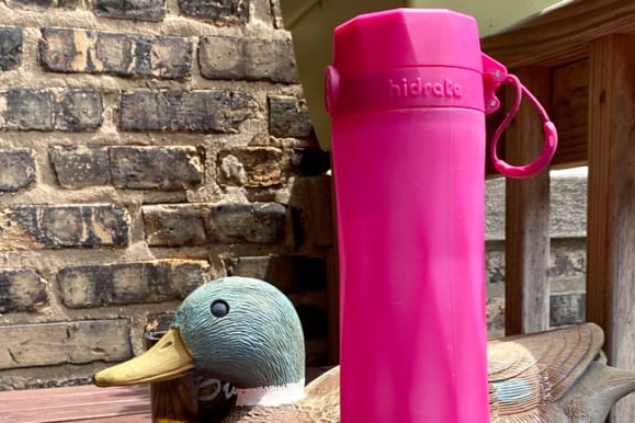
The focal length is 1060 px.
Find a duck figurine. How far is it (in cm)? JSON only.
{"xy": [305, 418], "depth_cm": 64.6}
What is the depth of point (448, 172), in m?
0.517
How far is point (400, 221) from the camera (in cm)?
51.7
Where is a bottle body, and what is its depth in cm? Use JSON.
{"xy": [416, 336], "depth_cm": 52.2}
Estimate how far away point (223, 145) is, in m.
1.186
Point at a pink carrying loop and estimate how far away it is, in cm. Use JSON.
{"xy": [503, 126], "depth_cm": 52.7}
